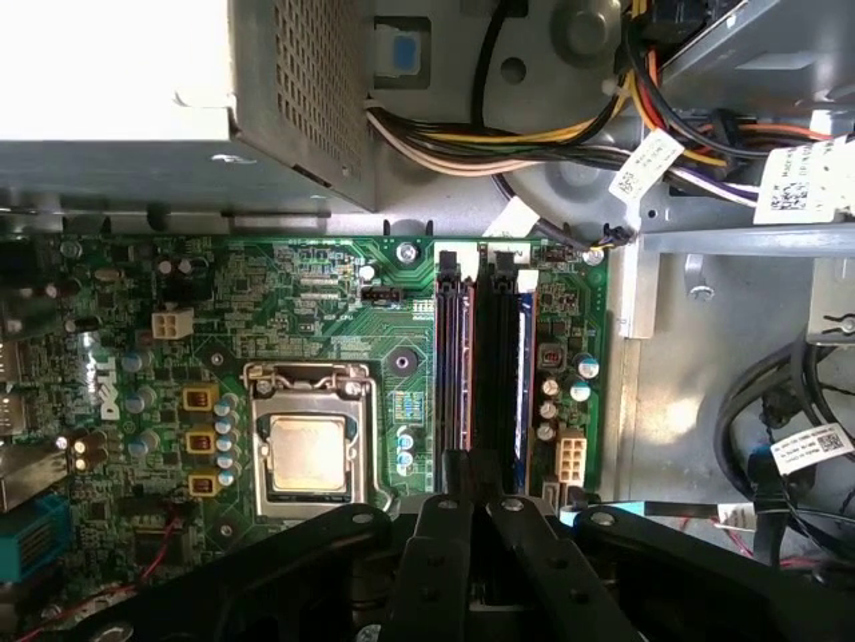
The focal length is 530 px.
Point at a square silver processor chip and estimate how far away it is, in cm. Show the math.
Position in the image: (307, 460)
Opposite edges: (307, 416), (307, 491)
Size in the image = 491 − 416 = 75 px
True size ≈ 3.2 cm
Depth = focal length × true size ÷ size in the image = 530 × 3.2 ÷ 75 = 22.6 cm
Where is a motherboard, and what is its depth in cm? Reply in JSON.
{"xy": [211, 391], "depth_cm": 21.0}
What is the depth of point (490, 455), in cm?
15.4
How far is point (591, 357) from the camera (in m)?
0.20
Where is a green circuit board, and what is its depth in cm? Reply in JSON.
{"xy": [277, 300], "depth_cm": 20.9}
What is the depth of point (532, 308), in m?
0.18
